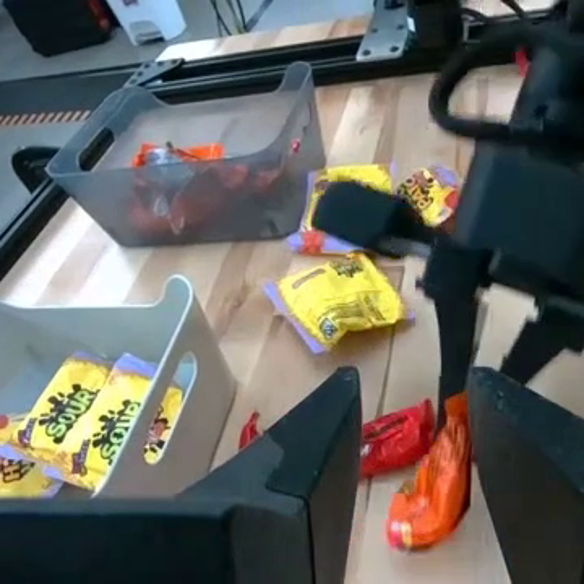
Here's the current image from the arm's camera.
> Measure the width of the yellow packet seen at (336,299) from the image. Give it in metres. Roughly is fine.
0.07 metres.
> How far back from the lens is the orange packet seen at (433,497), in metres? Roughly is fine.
0.22 metres.
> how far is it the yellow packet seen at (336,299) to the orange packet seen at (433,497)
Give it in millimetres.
147 millimetres.
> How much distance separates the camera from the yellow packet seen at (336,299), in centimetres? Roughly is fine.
33 centimetres.
